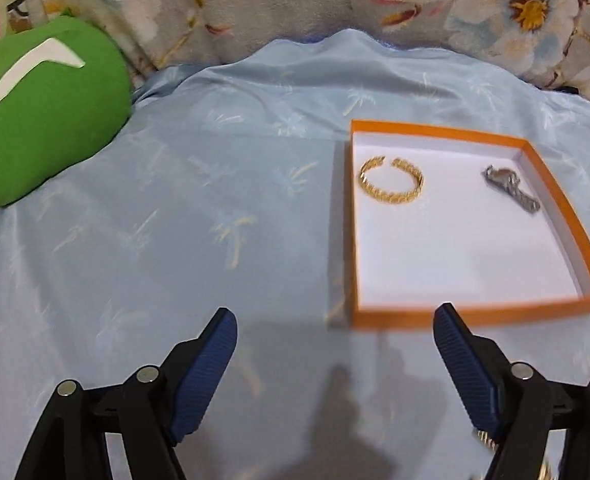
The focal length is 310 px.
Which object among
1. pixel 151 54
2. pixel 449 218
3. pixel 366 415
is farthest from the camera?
pixel 151 54

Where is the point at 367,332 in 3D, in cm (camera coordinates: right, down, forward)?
(4.4, 5.8, 18.7)

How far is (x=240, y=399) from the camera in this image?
0.538 feet

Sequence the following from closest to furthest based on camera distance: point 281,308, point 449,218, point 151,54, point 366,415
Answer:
1. point 366,415
2. point 281,308
3. point 449,218
4. point 151,54

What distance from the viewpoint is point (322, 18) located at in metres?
0.35

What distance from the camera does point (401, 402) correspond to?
0.16 metres

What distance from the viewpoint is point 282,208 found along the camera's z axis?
0.26 m

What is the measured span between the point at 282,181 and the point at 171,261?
0.12 meters

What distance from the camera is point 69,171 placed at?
1.047 feet

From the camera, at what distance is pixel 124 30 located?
0.36m

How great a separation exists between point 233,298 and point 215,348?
11.3cm

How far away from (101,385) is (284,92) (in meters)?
0.36

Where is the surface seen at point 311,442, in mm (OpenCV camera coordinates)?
(6, 110, 146)

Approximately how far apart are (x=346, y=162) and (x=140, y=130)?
250 mm

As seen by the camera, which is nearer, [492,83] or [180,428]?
[180,428]

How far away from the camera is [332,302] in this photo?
0.666ft

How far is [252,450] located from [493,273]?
0.679 ft

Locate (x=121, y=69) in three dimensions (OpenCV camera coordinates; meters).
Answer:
(-0.278, -0.254, 0.379)

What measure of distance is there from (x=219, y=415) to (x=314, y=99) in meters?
0.34

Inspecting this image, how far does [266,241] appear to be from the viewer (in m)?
0.24

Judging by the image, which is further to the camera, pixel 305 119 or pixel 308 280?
pixel 305 119

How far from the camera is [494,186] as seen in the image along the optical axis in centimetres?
26.6

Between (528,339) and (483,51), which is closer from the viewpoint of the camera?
(528,339)
